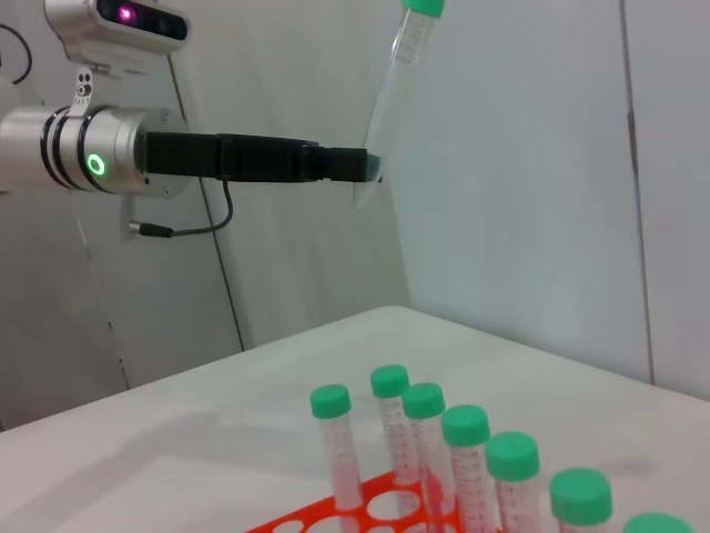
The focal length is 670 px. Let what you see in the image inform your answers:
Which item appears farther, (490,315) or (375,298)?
(375,298)

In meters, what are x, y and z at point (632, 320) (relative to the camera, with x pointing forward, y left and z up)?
(0.590, -0.236, -0.045)

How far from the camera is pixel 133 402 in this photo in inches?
29.12

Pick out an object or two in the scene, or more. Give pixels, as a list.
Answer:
- test tube (391, 83)

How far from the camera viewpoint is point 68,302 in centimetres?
208.8

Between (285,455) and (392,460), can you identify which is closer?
(392,460)

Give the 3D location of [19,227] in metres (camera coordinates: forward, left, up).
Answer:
(1.996, 1.009, 0.122)

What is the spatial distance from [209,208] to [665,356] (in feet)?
5.97

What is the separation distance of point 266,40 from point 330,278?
0.54m

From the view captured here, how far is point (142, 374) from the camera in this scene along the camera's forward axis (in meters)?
2.21

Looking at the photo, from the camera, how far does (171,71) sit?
6.901 ft

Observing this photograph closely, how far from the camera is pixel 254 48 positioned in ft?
5.05

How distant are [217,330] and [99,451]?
5.514 feet

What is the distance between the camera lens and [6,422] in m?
2.06

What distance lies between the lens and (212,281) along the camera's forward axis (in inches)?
88.95

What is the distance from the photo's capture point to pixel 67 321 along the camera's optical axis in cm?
209.5

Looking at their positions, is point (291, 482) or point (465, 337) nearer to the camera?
point (291, 482)

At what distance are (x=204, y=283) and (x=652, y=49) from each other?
1909mm
